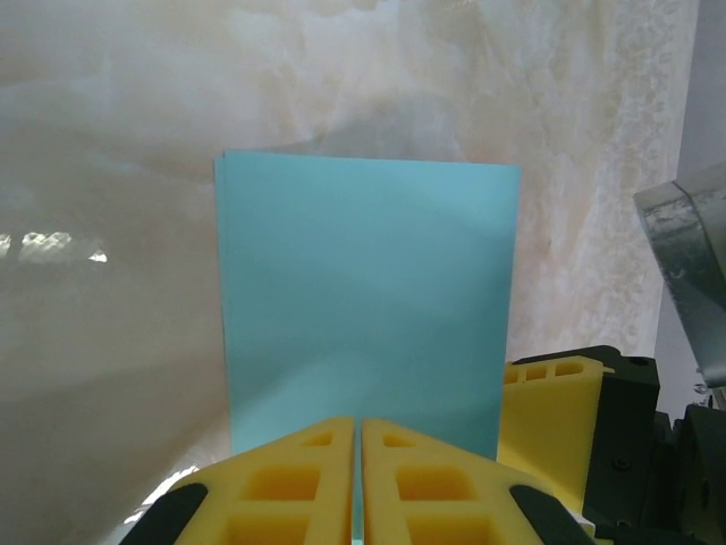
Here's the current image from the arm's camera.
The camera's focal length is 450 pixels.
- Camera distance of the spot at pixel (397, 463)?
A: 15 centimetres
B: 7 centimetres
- B: 7 centimetres
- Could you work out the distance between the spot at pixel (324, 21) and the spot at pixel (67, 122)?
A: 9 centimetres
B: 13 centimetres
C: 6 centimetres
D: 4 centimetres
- C: 6 centimetres
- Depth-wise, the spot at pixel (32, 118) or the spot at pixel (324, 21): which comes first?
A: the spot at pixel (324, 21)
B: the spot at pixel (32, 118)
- B: the spot at pixel (32, 118)
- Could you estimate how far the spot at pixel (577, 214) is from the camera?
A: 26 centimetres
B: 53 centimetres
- A: 26 centimetres
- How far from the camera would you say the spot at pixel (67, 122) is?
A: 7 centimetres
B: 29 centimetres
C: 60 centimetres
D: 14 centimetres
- A: 7 centimetres
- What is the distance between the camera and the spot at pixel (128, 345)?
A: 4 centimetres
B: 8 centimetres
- B: 8 centimetres
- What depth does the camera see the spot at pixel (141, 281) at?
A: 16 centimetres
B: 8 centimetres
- B: 8 centimetres
